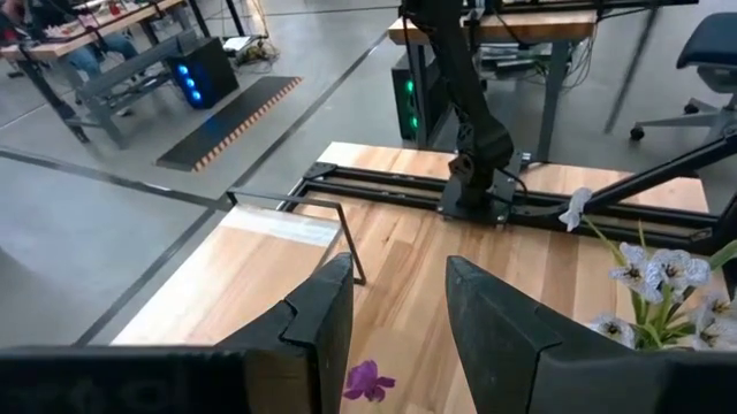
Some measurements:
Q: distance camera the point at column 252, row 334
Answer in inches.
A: 2.5 inches
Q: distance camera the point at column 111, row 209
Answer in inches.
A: 96.6 inches
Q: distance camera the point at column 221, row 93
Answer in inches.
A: 133.3 inches
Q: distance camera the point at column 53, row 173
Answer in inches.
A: 116.8 inches
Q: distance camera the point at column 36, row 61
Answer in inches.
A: 109.4 inches
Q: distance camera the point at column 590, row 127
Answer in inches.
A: 85.0 inches
